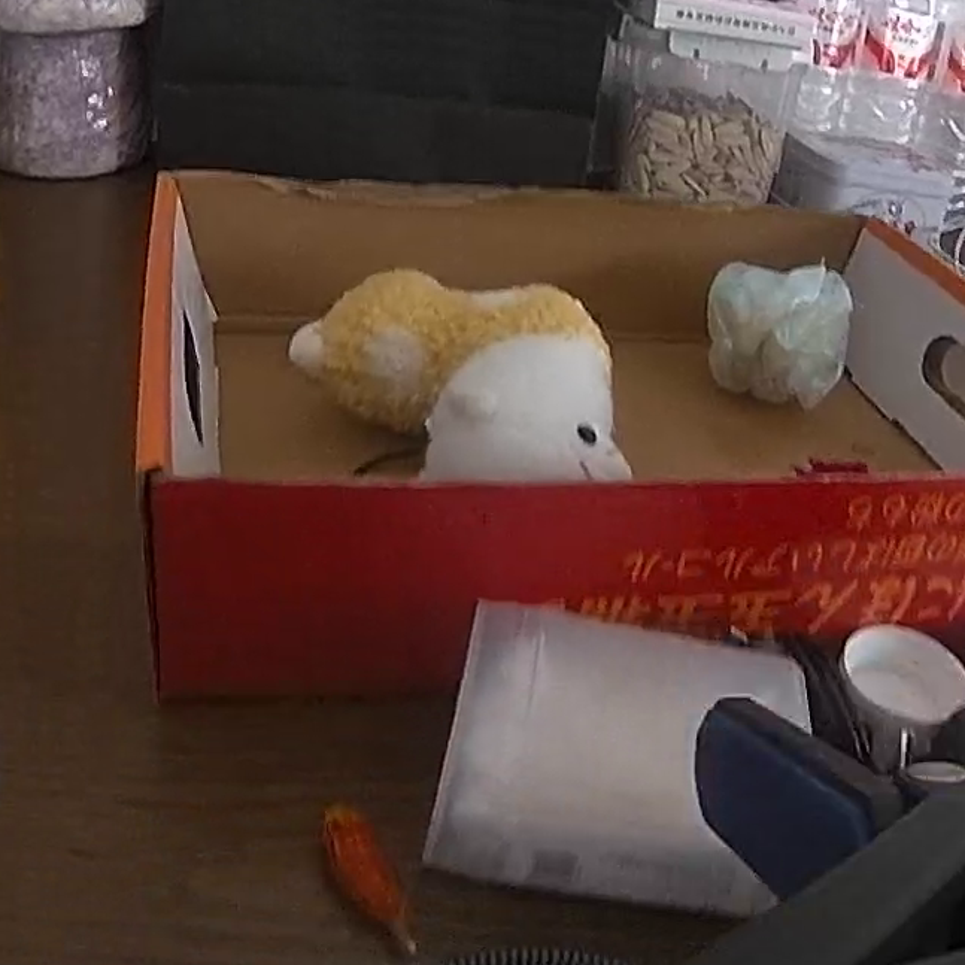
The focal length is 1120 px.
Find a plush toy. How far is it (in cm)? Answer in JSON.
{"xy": [503, 385], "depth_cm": 32.7}
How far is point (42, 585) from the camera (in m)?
0.321
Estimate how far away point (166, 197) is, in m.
0.409
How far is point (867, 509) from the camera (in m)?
0.273
